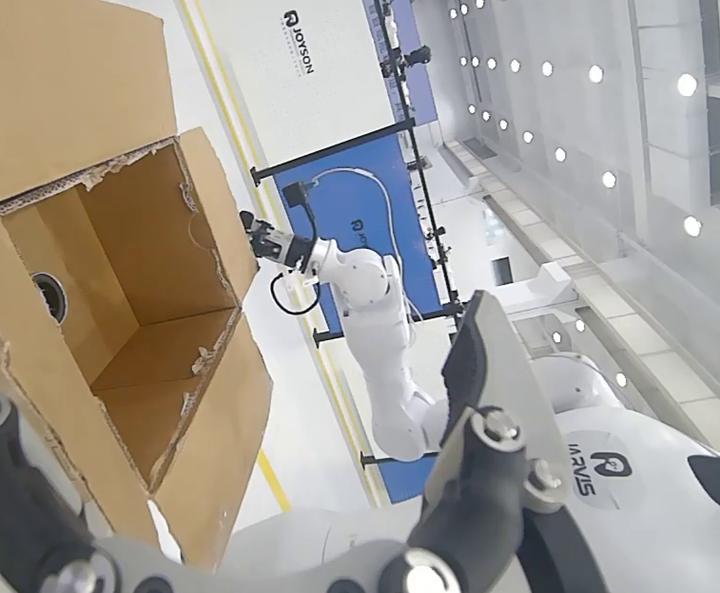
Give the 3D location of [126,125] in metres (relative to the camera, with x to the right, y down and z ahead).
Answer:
(-0.198, -0.148, 0.355)

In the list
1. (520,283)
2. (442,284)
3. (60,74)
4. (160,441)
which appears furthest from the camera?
(520,283)

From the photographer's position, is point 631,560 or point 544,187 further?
point 544,187

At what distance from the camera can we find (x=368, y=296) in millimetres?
753

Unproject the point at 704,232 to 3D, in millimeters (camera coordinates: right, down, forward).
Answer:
(3601, -685, 5493)

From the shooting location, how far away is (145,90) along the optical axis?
38.8 cm

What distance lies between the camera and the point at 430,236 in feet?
11.622

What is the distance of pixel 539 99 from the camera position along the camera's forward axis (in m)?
7.275

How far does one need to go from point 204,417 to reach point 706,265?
21.200 ft

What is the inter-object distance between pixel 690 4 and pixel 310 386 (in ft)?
16.737

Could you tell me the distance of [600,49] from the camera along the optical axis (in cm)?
591.3

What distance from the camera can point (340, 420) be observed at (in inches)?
157.84

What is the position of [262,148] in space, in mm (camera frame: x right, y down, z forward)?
(-678, -1049, 3137)

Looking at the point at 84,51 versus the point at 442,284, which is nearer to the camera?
the point at 84,51

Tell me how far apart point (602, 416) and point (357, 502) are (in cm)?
378.2

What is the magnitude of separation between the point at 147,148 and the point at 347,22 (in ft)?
9.055

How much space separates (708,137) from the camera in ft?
16.841

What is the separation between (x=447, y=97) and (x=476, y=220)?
221.7 cm

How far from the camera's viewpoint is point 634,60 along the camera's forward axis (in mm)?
5528

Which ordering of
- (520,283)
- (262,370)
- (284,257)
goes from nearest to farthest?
(262,370) < (284,257) < (520,283)

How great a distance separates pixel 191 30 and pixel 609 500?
319.5cm

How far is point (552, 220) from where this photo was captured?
24.926 ft

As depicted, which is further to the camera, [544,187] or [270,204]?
[544,187]
